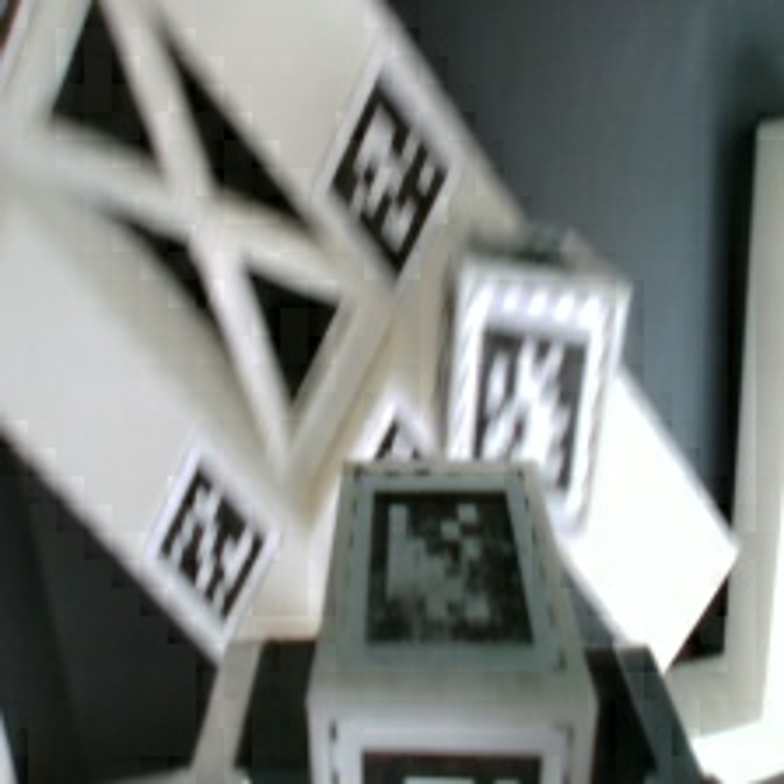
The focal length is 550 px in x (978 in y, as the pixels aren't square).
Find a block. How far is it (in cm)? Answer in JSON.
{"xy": [533, 348], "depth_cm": 10.8}
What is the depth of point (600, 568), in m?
0.15
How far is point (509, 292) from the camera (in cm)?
10.5
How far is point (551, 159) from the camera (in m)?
0.22
